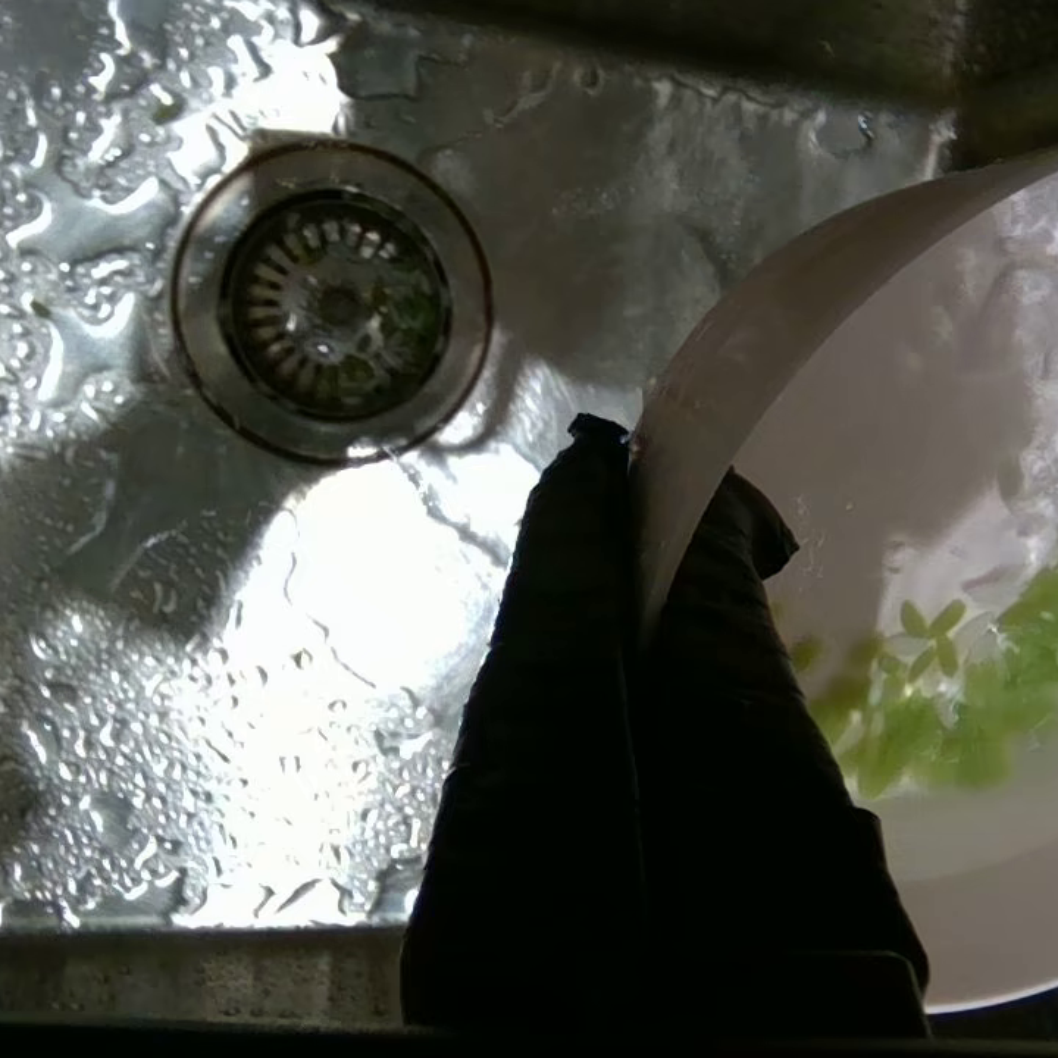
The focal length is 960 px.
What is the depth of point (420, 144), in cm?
34.6
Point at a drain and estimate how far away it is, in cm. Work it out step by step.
Position in the image: (329, 310)
Endpoints: (330, 144), (330, 462)
Apparent size = 462 - 144 = 318 px
Actual size ≈ 11.6 cm
Depth = focal length · actual size / apparent size = 960 · 11.6 / 318 = 35.0 cm
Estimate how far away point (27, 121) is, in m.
0.319
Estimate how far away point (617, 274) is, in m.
0.374
